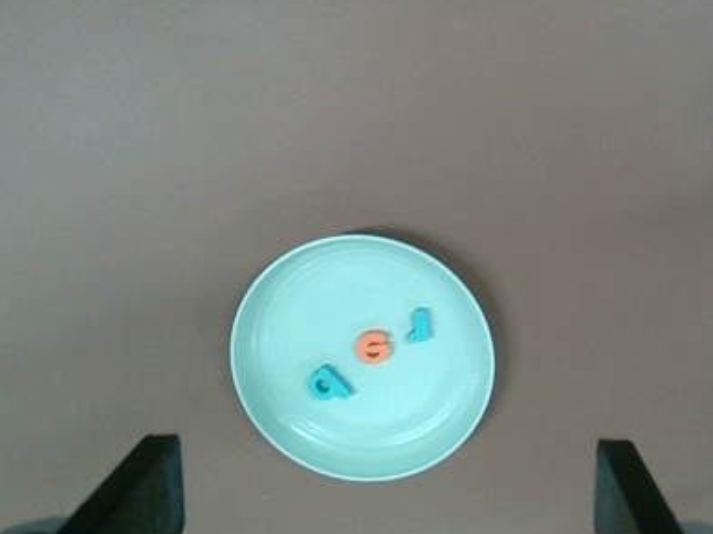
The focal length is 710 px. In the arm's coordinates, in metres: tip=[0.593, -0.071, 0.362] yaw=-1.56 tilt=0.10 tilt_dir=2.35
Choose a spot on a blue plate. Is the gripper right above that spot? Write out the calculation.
Blue plate: pixel (354, 406)
Spot straight below the gripper: (459, 186)
Offset right in the image ~ -0.085 m
Offset up in the image ~ -0.176 m
Image right, in the arm's axes = (cos(yaw), sin(yaw)) = (cos(-1.56), sin(-1.56)) = (0.011, -1.000)
Image up, in the arm's axes = (-sin(yaw), cos(yaw)) = (1.000, 0.011)
Move = offset right * image right + offset up * image up = -0.085 * (0.011, -1.000) + (-0.176) * (1.000, 0.011) = (-0.177, 0.083) m
Target = tip + move = (0.593, -0.071) + (-0.177, 0.083) = (0.416, 0.012) m
Distance to move = sqrt((-0.177)**2 + 0.083**2) = 0.195 m
Lined up (within 0.02 m)? 0.195 >= 0.02, so no
